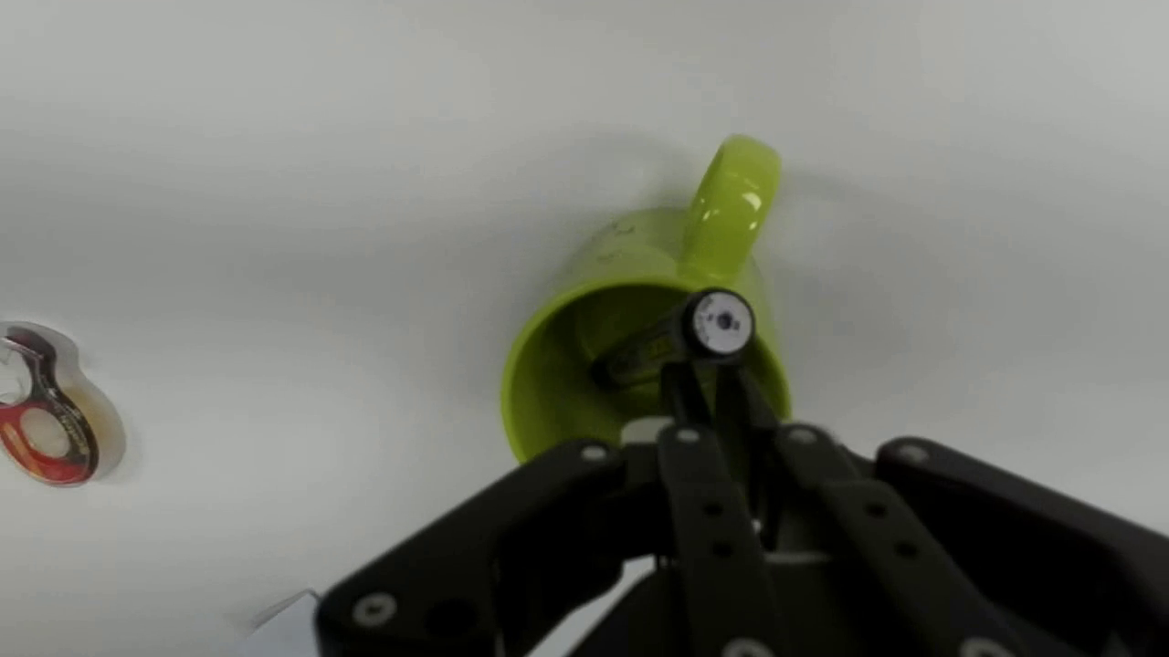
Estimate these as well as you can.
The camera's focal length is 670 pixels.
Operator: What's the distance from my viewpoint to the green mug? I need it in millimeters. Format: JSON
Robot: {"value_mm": 189}
